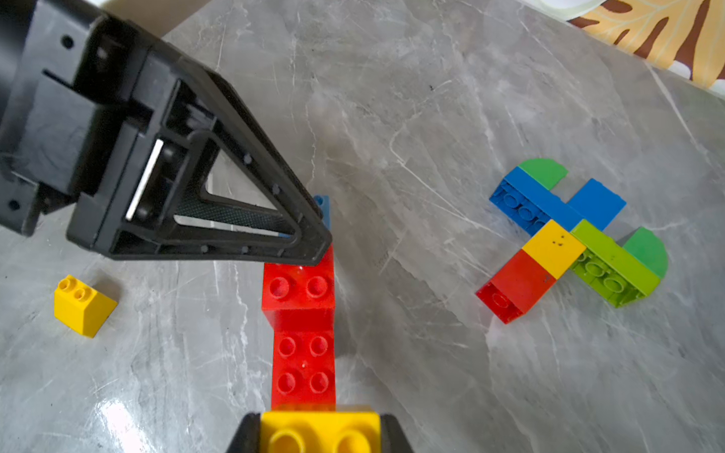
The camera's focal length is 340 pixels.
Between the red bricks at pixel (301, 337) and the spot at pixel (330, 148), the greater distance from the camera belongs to the spot at pixel (330, 148).
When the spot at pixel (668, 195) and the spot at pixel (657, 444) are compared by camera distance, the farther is the spot at pixel (668, 195).
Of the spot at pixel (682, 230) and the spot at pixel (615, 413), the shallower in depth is the spot at pixel (615, 413).
